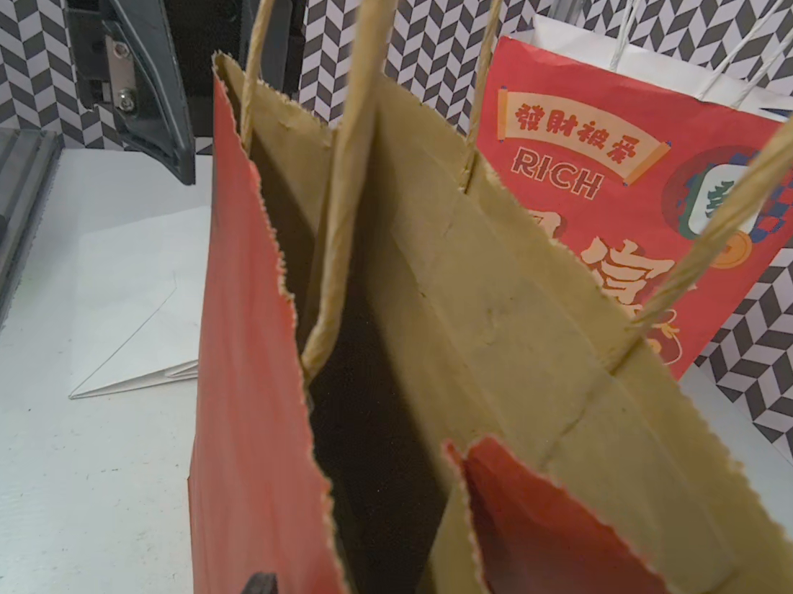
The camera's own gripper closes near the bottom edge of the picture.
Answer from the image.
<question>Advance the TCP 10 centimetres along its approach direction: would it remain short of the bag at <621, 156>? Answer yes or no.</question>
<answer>yes</answer>
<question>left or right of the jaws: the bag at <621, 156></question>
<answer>right</answer>
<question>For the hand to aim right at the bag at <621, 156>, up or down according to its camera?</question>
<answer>up</answer>
